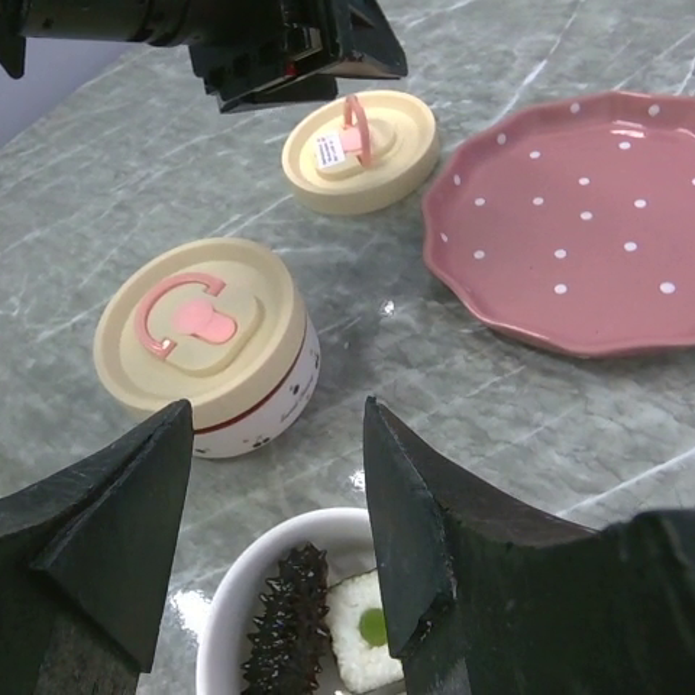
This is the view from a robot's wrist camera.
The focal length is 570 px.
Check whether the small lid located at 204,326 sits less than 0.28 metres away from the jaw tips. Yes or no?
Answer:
Yes
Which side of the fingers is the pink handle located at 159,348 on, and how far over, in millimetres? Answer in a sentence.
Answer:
With respect to the gripper tips, the lateral displacement of the pink handle located at 159,348 is 66 millimetres to the left.
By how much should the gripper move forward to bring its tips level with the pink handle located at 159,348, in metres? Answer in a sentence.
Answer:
The forward distance from the fingertips along the gripper's pointing direction to the pink handle located at 159,348 is 0.108 metres.
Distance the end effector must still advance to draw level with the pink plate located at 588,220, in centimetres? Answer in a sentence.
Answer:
To be level with the pink plate located at 588,220, the gripper must still advance 18.5 centimetres.
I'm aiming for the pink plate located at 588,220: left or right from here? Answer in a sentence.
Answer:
The side of the gripper that the pink plate located at 588,220 is on is the right.
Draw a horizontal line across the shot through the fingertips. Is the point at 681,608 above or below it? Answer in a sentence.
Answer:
In the shot, the point at 681,608 is below the fingertips.
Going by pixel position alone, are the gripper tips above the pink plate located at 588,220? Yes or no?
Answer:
No.
